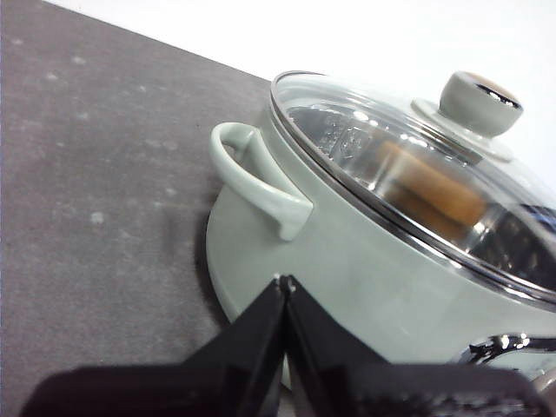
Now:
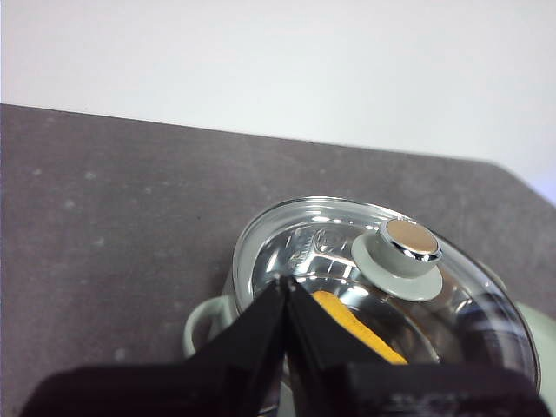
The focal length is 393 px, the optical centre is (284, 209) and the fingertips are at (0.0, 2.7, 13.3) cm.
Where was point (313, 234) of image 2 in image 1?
[341, 128]
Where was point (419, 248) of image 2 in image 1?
[503, 94]
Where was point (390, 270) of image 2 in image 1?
[461, 122]
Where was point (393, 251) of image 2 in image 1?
[474, 92]
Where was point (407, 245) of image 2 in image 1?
[492, 88]
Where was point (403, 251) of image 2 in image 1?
[488, 92]
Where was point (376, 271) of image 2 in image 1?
[444, 122]
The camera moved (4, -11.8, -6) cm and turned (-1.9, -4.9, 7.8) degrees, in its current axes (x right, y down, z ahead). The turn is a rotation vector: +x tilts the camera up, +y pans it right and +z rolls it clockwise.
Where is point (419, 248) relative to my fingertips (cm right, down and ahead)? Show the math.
Match in image 1: (503, 94)
Lens distortion: small
Corrected for the turn = (503, 94) rotated by (1.9, 4.9, -7.8) degrees = (532, 40)
Disparity in y = 40 - 248 = -208 px
Pixels from centre = 40 - 209 = -169 px
Depth = (focal length * move down - pixels from centre * move ahead) / disparity = (393 * (-11.8) - (-169) * (-6)) / (-208) = (-4637.4 - 1014) / (-208) = -5651.4 / (-208) = 27.2 cm
Right of the camera = (x - centre x) * depth / focal length = (419 - 284) * 27.2 / 393 = 9.3 cm
Down from the camera = (y - centre y) * depth / focal length = (248 - 209) * 27.2 / 393 = 2.7 cm
From the fingertips = (right, down, depth) - fingertips = (9.3, 2.7, 27.2) - (0.0, 2.7, 13.3) = (9.3, 0.0, 13.9) cm
Would closing now pinch that exact spot? no
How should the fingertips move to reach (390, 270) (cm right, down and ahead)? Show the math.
Match in image 1: (461, 122)
Lens distortion: small
Corrected for the turn = (461, 122) rotated by (1.9, 4.9, -7.8) degrees = (490, 77)
Disparity in y = 77 - 270 = -193 px
Pixels from centre = 77 - 209 = -132 px
Depth = (focal length * move down - pixels from centre * move ahead) / disparity = (393 * (-11.8) - (-132) * (-6)) / (-193) = (-4637.4 - 792) / (-193) = -5429.4 / (-193) = 28.1 cm
Right of the camera = (x - centre x) * depth / focal length = (390 - 284) * 28.1 / 393 = 7.6 cm
Down from the camera = (y - centre y) * depth / focal length = (270 - 209) * 28.1 / 393 = 4.4 cm
From the fingertips = (right, down, depth) - fingertips = (7.6, 4.4, 28.1) - (0.0, 2.7, 13.3) = (7.6, 1.7, 14.8) cm
Would closing now pinch that exact spot? no
